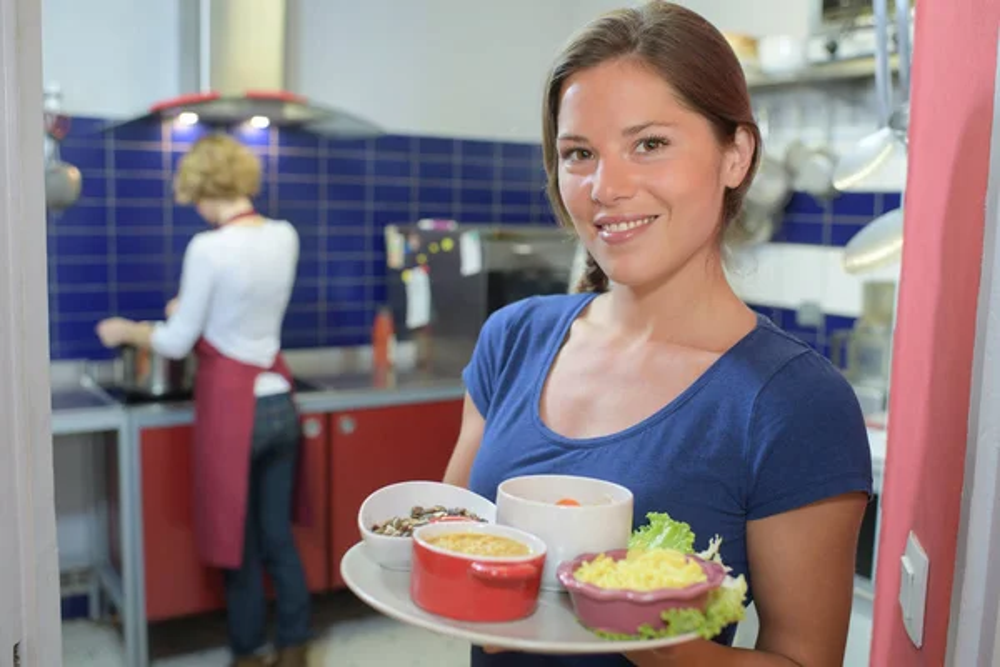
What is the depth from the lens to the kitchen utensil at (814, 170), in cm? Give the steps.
Edges: (818, 147), (818, 199)
Physical span parallel to the image plane ≈ 17.1 cm
Span in pixels = 199 - 147 = 52 px
Focal length ≈ 1040 px
Distance from the camera = focal length * physical span / span in pixels = 1040 * 17.1 / 52 = 342.0 cm
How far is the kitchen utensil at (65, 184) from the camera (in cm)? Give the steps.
Edges: (59, 160), (59, 209)
Physical span parallel to the image plane ≈ 14.8 cm
Span in pixels = 209 - 160 = 49 px
Distance from the camera = focal length * physical span / span in pixels = 1040 * 14.8 / 49 = 314.1 cm
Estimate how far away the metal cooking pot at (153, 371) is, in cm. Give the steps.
Edges: (121, 368), (192, 379)
Physical span parallel to the image plane ≈ 21.5 cm
Span in pixels = sqrt((192 - 121)^2 + (379 - 368)^2) = 72 px
Distance from the camera = focal length * physical span / span in pixels = 1040 * 21.5 / 72 = 310.6 cm
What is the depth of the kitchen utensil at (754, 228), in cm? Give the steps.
Edges: (727, 245), (782, 209)
Physical span parallel to the image plane ≈ 22.8 cm
Span in pixels = sqrt((782 - 727)^2 + (245 - 209)^2) = 66 px
Distance from the camera = focal length * physical span / span in pixels = 1040 * 22.8 / 66 = 359.3 cm
